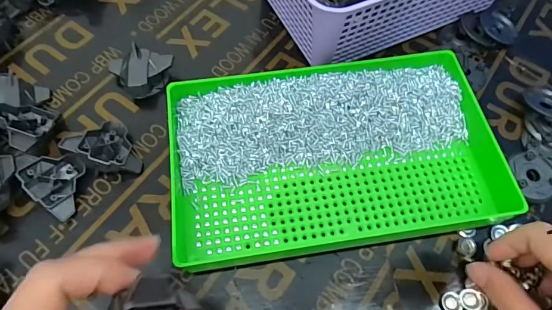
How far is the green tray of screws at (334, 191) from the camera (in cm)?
30.2
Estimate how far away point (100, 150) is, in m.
0.293
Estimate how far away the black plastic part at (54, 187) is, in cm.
29.5
